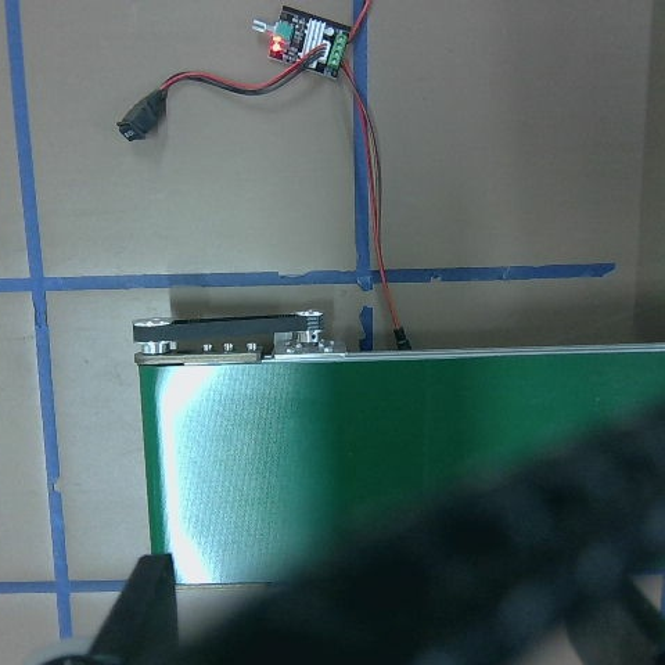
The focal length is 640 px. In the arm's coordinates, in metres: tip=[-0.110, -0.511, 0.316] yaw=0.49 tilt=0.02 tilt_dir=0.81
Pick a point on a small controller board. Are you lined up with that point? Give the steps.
Small controller board: pixel (298, 33)
Where the gripper would land: (329, 382)
Error right in the image ~ -0.016 m
Error up in the image ~ 0.234 m
Image right, in the arm's axes = (cos(yaw), sin(yaw)) = (cos(0.49), sin(0.49)) = (0.882, 0.471)
Image up, in the arm's axes = (-sin(yaw), cos(yaw)) = (-0.471, 0.882)
Move = error right * image right + error up * image up = -0.016 * (0.882, 0.471) + 0.234 * (-0.471, 0.882) = (-0.124, 0.199) m
Goal = tip + move = (-0.110, -0.511) + (-0.124, 0.199) = (-0.234, -0.312) m
Distance to move = sqrt((-0.124)**2 + 0.199**2) = 0.234 m
Lined up (within 0.02 m)? 0.234 >= 0.02, so no
